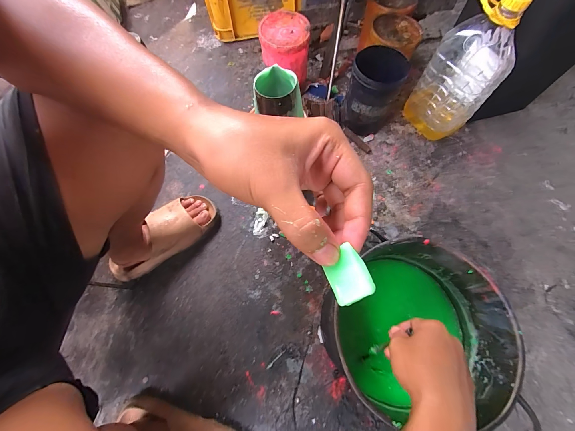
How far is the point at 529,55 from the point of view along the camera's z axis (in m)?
0.614

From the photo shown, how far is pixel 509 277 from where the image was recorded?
23.66 inches

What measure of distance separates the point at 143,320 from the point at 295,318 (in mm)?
358

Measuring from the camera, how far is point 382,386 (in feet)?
1.440

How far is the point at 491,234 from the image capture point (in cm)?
63.7

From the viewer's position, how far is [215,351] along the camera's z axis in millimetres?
561

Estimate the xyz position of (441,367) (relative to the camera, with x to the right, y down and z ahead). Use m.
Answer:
(0.154, 0.152, 0.260)

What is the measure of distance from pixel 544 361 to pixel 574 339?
3.55 inches

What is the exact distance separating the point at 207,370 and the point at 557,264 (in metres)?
0.834

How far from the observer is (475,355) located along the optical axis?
0.424m

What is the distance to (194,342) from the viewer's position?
57.8cm

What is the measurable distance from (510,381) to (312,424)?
337 mm

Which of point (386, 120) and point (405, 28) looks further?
point (386, 120)

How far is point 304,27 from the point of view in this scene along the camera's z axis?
0.653 meters

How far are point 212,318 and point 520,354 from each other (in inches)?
21.31

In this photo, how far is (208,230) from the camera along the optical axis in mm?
646

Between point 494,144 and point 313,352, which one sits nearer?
point 313,352

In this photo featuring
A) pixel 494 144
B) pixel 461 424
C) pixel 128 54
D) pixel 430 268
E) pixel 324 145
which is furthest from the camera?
pixel 494 144

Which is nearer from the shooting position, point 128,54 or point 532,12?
point 128,54

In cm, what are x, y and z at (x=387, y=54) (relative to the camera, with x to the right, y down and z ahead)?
(24.2, -39.2, 63.0)

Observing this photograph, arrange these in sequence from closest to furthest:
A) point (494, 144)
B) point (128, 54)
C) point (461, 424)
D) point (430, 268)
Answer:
point (128, 54), point (461, 424), point (430, 268), point (494, 144)

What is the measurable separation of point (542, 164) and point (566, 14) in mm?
357

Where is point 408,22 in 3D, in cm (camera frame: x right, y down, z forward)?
(30.8, -49.4, 66.2)
